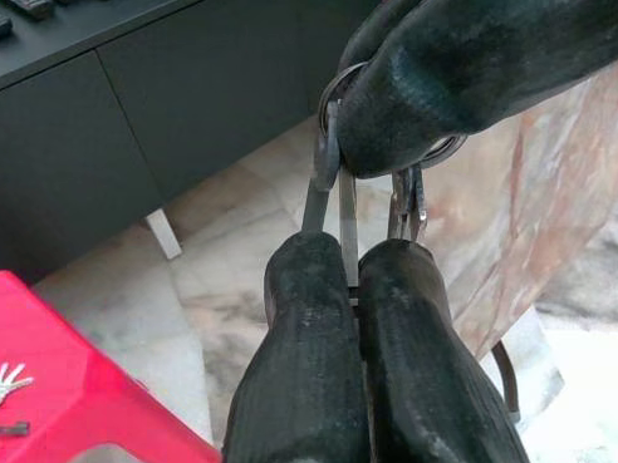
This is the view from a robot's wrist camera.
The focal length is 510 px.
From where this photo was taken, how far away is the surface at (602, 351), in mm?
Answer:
It's 909 millimeters away.
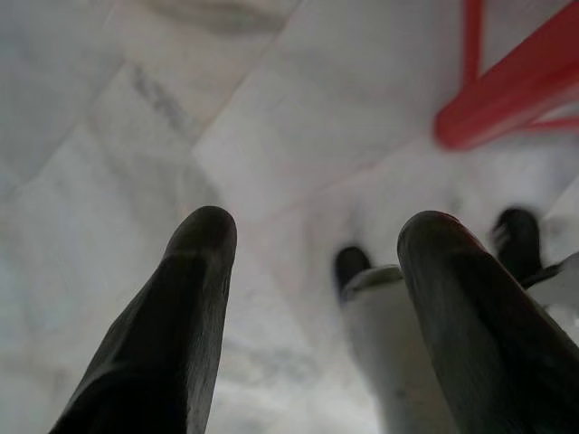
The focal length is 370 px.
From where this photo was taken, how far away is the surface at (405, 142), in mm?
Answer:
It's 620 millimeters away.
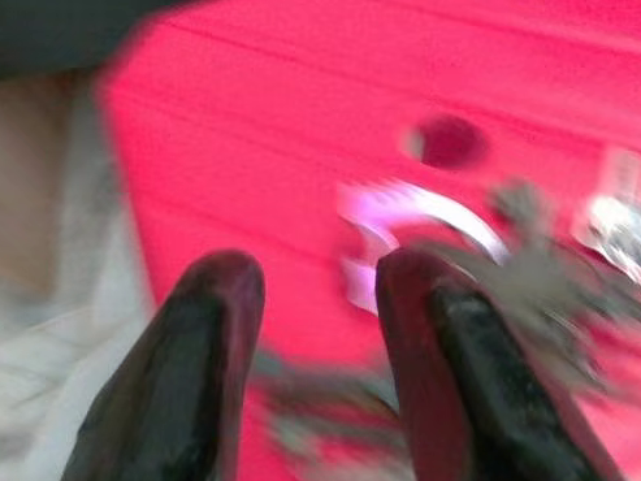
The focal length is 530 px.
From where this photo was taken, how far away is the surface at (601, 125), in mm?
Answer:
It's 207 millimeters away.
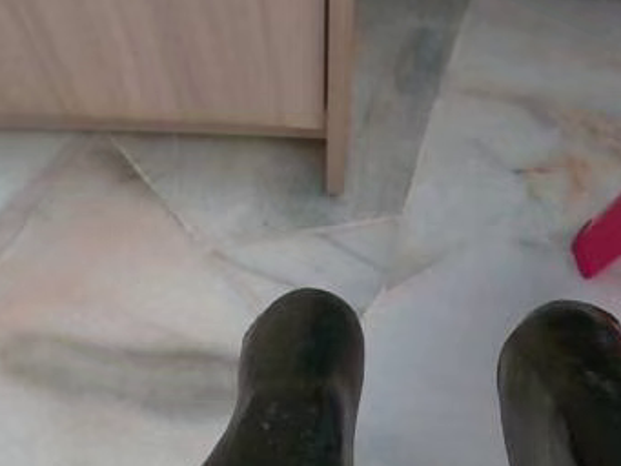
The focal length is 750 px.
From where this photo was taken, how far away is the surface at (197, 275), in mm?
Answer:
It's 635 millimeters away.
